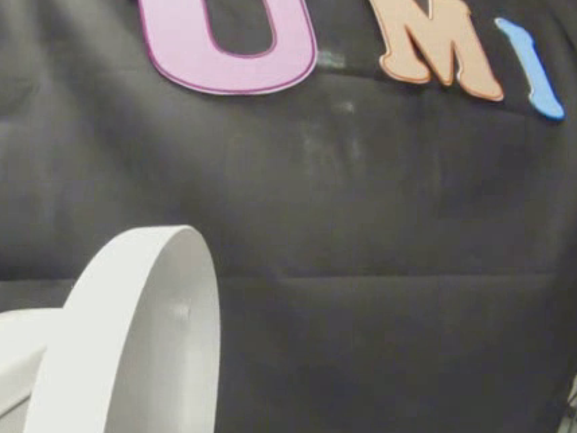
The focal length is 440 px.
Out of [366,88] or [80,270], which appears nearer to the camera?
[80,270]

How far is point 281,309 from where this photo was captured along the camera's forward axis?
2.179 feet

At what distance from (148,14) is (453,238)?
25.32 inches

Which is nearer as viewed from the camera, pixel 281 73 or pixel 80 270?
pixel 80 270

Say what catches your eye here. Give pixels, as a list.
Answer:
- toilet lid (132, 366)

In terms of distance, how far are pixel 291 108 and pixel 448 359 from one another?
1.833 feet

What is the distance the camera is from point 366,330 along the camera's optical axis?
2.308ft

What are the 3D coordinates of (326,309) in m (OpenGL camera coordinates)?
(0.063, -0.161, -0.684)

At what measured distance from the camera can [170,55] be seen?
630 millimetres

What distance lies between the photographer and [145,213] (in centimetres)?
61.6

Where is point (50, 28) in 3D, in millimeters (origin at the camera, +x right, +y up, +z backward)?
(-331, 375, -589)

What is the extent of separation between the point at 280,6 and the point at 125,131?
1.193 ft

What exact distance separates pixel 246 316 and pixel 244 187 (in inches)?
8.66

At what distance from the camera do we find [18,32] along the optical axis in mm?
571

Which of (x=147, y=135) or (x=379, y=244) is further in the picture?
(x=379, y=244)

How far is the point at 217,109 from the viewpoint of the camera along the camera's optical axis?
647 millimetres

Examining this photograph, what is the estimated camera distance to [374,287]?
707 millimetres

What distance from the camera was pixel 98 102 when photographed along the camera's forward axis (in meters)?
0.605
